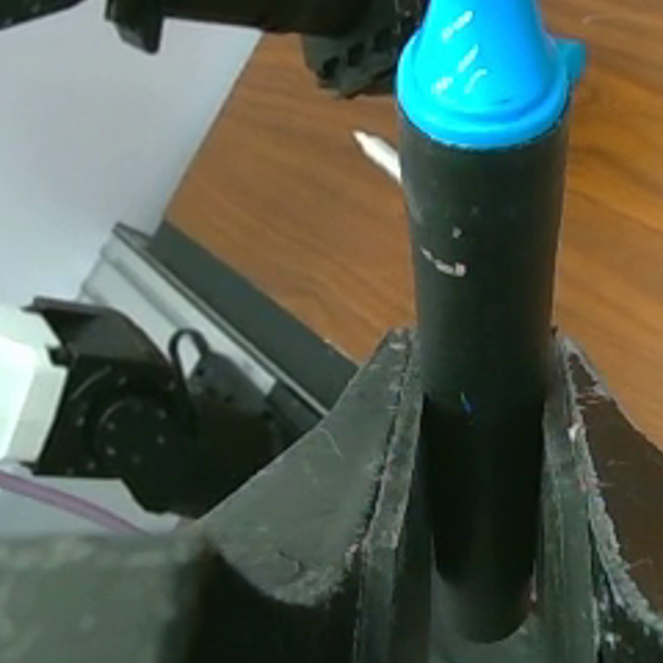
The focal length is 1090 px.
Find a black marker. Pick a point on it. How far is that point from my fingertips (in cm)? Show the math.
Where the fingertips would meet: pixel (487, 358), depth ≈ 14.9 cm
Black marker: pixel (482, 266), depth ≈ 10.4 cm
Ahead = object depth − fingertip depth = 10.4 − 14.9 = -4.5 cm
Right of the fingertips ≈ 0.0 cm
Down from the fingertips ≈ -1.4 cm
Straight-line distance = √(ahead² + right² + down²) = √((-4.5)² + 0.0² + (-1.4)²) = 4.7 cm
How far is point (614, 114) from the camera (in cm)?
53.9
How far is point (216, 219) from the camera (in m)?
0.744
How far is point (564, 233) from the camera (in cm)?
53.1
